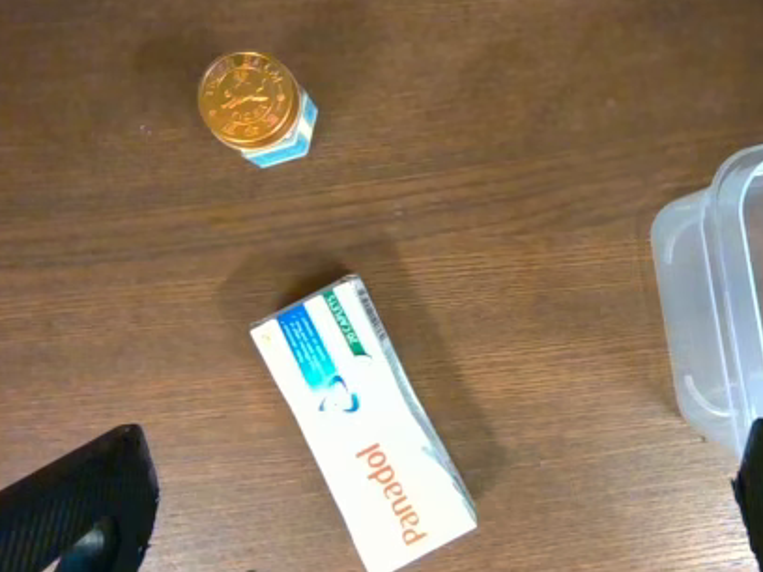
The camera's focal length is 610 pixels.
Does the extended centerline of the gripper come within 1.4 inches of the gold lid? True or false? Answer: false
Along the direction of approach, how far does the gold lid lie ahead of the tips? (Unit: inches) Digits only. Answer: 7
